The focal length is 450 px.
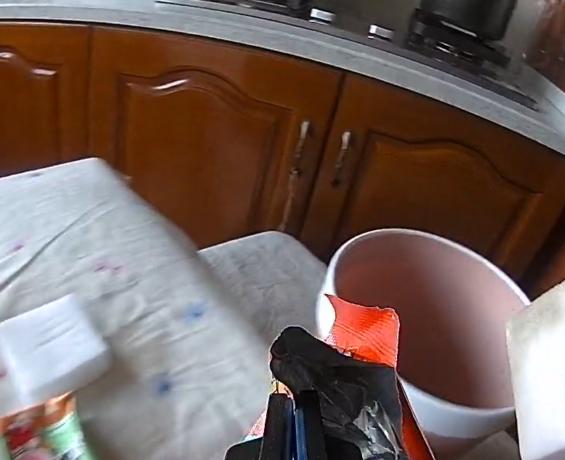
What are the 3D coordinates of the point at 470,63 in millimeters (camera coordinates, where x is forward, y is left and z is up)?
(810, -375, 347)

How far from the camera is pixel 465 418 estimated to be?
0.817ft

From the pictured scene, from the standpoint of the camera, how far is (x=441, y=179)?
73.4cm

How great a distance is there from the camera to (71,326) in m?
0.25

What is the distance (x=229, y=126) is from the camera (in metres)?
0.76

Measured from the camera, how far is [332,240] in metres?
0.85

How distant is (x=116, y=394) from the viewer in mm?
237

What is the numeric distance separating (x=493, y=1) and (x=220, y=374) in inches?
34.03

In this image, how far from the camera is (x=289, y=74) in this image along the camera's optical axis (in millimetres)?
687

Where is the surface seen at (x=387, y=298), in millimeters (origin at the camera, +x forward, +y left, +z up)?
(432, -104, -67)

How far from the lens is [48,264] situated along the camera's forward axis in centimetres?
30.4

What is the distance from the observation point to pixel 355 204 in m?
0.80

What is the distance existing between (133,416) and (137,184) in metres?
0.69

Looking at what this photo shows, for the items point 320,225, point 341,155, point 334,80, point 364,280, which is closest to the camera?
point 364,280

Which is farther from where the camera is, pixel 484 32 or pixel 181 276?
pixel 484 32

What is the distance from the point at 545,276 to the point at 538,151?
28.0 cm

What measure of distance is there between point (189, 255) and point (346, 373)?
0.838 ft

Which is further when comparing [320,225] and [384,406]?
[320,225]

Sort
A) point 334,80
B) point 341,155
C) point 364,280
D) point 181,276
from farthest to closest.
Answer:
point 341,155, point 334,80, point 364,280, point 181,276

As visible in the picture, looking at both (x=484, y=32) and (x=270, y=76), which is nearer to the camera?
(x=270, y=76)

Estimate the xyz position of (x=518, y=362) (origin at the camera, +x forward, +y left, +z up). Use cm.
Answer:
(17.5, -10.7, -5.7)

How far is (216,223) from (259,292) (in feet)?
0.88

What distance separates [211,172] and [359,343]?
2.352ft
